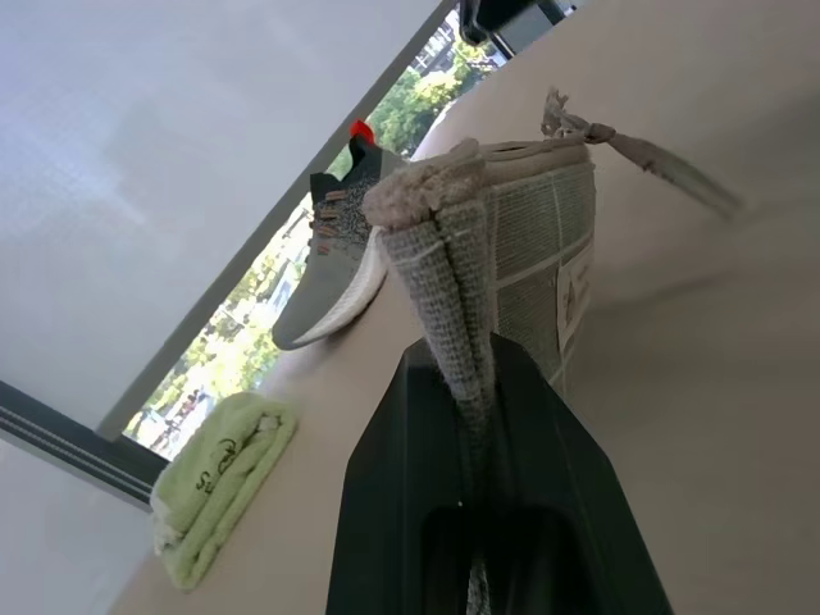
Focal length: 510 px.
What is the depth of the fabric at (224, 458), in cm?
38.0
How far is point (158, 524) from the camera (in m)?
0.40
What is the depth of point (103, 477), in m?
0.69
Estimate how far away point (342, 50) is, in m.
0.88
